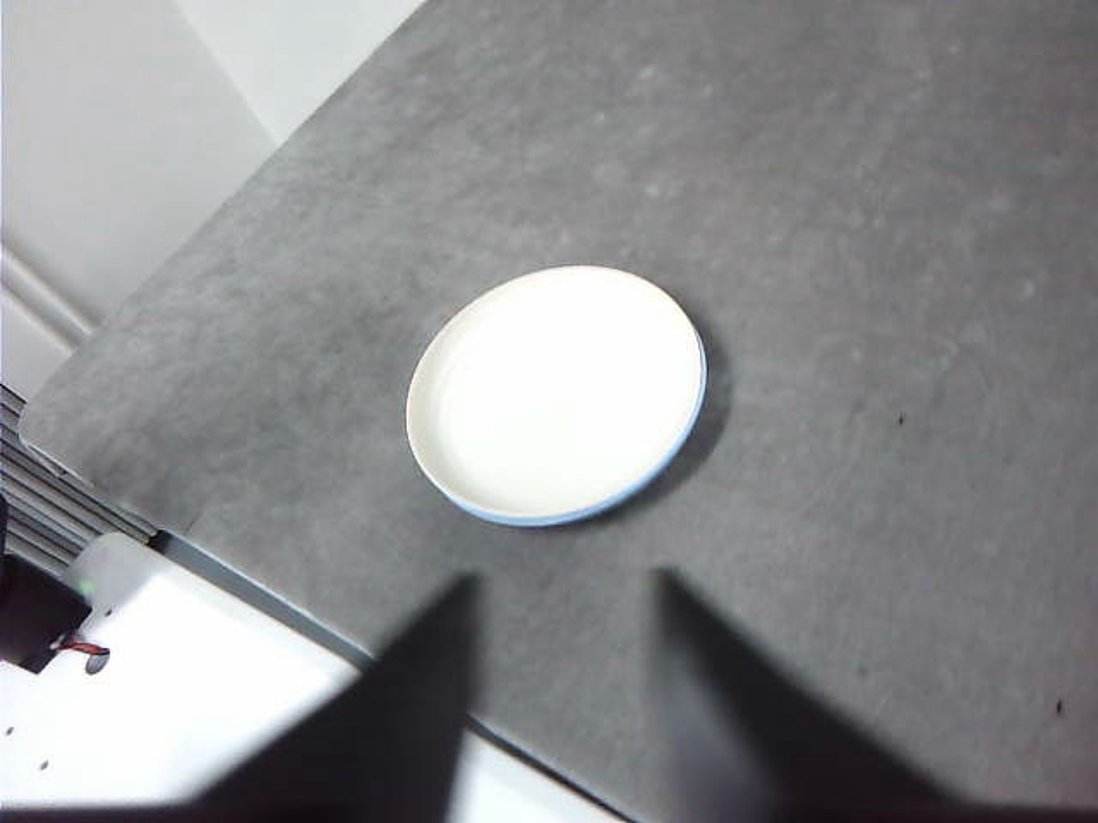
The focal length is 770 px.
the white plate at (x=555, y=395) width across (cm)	20.1
